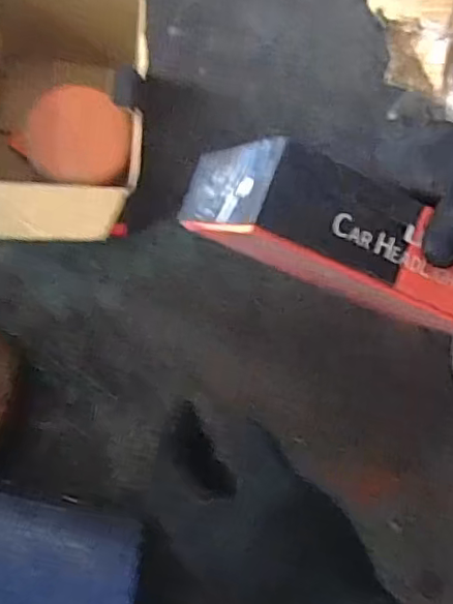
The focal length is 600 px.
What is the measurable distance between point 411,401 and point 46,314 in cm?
33.8

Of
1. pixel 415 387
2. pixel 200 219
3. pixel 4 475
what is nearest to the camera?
pixel 200 219

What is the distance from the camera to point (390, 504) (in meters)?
0.544

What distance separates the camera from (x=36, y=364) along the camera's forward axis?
53.7cm

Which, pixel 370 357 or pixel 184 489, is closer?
pixel 184 489

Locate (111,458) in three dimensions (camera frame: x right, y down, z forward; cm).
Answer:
(-10.0, 13.4, 52.7)

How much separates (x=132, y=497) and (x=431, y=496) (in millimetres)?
253

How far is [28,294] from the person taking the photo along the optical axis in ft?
1.807

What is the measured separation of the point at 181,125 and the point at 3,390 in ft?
1.001

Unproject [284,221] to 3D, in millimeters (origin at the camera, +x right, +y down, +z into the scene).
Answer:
(30, -42, 312)

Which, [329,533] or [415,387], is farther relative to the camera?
[415,387]

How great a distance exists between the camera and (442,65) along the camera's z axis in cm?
60.3

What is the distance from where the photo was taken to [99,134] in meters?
0.531

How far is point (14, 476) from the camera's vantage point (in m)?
0.514

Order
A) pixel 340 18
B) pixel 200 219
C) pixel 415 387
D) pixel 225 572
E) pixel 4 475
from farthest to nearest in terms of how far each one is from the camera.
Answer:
pixel 340 18
pixel 415 387
pixel 4 475
pixel 200 219
pixel 225 572

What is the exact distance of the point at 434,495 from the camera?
546 mm

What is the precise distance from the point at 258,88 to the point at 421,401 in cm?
34.6

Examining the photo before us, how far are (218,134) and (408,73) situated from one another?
20.5cm

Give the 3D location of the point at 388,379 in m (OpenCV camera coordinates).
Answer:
(0.143, 0.067, 0.565)

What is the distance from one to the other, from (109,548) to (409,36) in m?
0.542

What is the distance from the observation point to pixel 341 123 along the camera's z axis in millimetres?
617

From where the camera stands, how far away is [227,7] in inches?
25.03

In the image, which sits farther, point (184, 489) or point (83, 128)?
point (83, 128)
